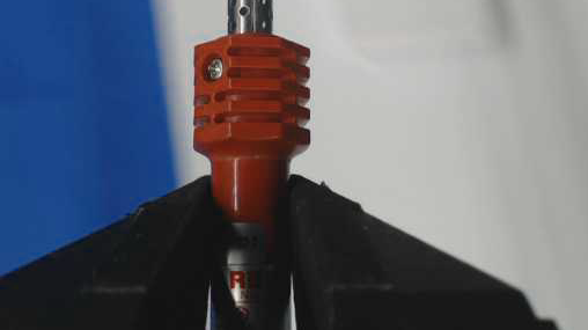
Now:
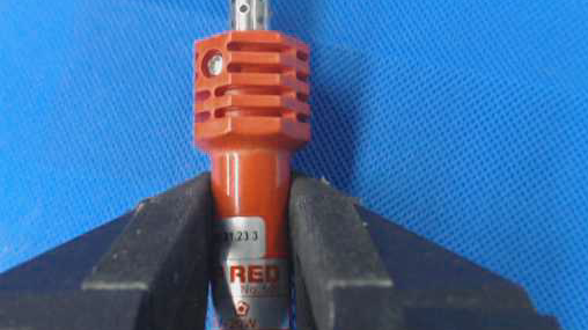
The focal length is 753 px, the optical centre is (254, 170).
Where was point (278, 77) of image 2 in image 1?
moved
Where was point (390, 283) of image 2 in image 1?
on the gripper
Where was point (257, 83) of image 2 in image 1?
moved
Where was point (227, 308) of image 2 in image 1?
moved
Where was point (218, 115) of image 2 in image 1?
moved
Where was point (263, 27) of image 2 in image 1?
moved
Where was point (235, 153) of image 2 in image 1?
moved
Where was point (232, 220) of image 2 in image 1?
moved
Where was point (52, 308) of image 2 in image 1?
on the gripper
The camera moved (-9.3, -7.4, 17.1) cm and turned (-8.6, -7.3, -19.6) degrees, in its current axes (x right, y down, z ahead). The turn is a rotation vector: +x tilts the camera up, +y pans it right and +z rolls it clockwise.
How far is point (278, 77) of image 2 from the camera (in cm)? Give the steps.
Same point in image 1: it moved, so can't triangulate
Estimated depth ~ 14.6 cm
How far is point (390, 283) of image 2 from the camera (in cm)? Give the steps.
Same point in image 1: it moves with the camera, so can't triangulate
Estimated depth ~ 8.6 cm
